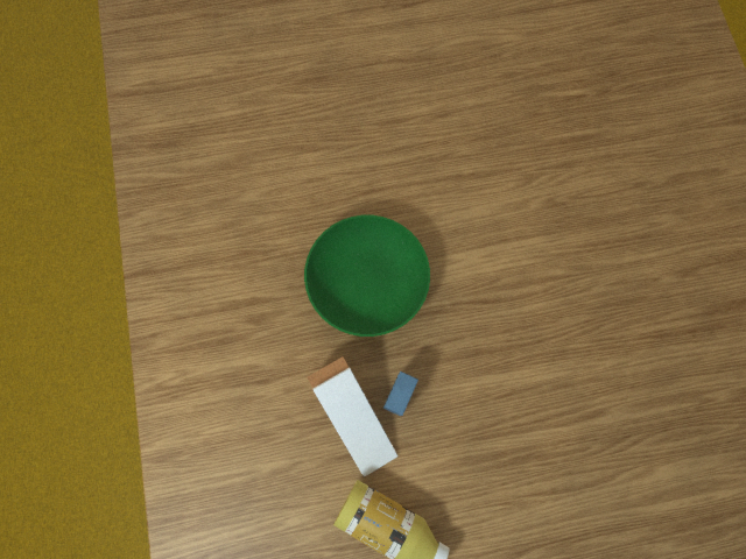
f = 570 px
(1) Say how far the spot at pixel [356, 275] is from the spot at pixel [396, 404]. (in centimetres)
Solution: approx. 19 cm
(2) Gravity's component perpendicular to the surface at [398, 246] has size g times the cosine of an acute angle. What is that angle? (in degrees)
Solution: approx. 42 deg
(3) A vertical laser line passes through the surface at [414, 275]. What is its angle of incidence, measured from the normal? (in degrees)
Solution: approx. 44 deg
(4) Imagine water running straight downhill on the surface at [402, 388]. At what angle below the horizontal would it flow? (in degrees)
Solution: approx. 1 deg
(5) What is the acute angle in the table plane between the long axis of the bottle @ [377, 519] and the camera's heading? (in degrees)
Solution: approx. 64 deg
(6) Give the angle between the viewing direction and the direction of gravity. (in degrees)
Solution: approx. 14 deg
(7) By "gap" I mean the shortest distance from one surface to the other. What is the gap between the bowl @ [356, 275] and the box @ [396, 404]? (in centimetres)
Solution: approx. 5 cm
